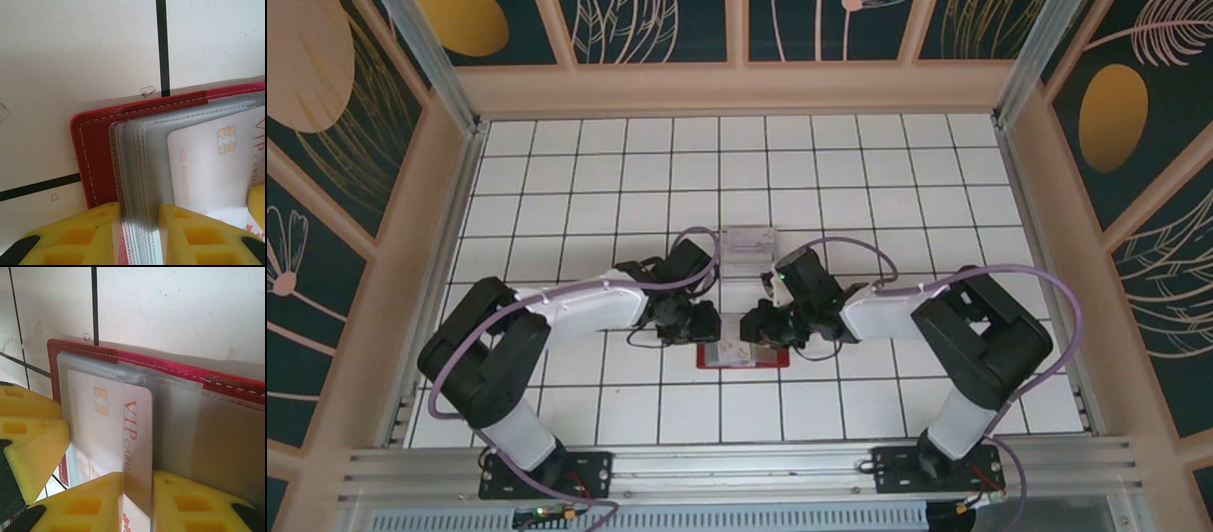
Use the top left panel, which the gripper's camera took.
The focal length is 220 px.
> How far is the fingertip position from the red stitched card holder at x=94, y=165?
30 mm.
